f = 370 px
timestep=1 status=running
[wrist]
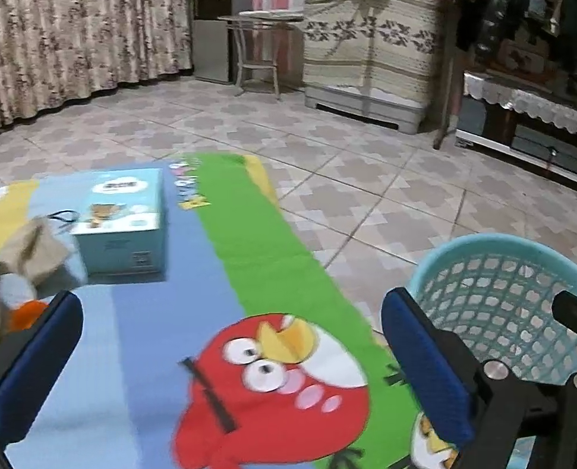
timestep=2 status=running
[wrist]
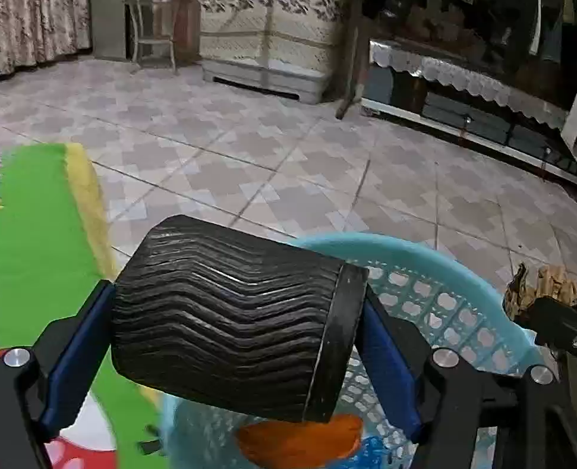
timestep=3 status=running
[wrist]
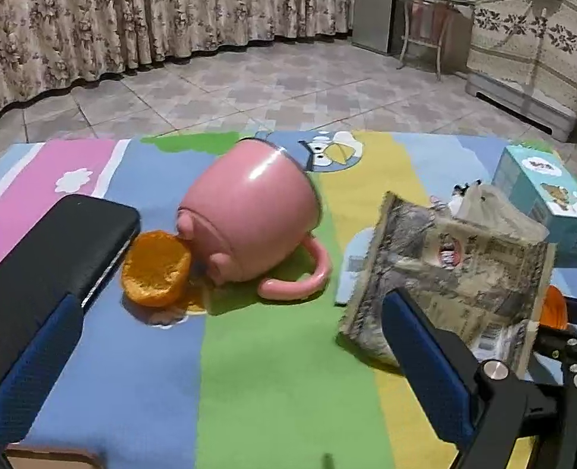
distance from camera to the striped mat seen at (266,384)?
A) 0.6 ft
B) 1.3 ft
A
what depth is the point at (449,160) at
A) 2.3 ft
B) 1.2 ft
B
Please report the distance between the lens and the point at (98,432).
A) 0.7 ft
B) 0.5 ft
B
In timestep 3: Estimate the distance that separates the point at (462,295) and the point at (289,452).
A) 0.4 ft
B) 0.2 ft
A
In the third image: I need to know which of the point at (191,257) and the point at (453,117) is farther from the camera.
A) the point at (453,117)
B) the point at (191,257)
A
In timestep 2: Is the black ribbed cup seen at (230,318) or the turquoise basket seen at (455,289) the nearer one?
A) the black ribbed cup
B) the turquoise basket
A
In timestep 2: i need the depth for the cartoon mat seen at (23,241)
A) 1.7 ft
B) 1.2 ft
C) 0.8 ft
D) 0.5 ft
C
